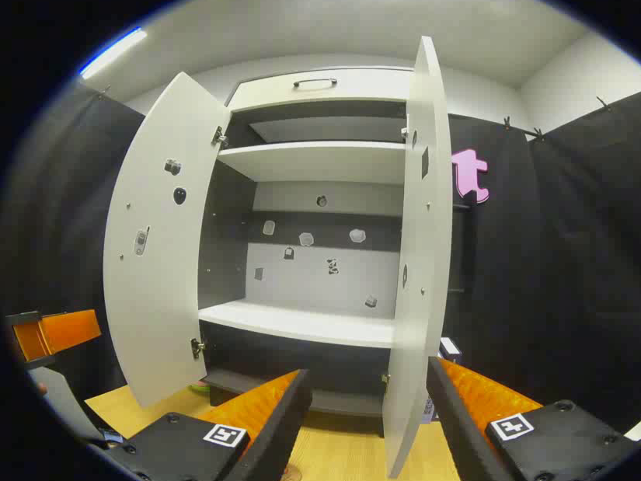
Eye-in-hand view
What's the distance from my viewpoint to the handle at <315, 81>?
52 centimeters
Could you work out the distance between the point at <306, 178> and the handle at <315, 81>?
35 centimeters
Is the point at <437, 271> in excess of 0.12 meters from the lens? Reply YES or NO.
YES
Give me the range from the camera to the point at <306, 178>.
77 centimeters
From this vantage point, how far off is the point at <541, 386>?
55 centimeters
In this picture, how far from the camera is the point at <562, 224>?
67 centimeters
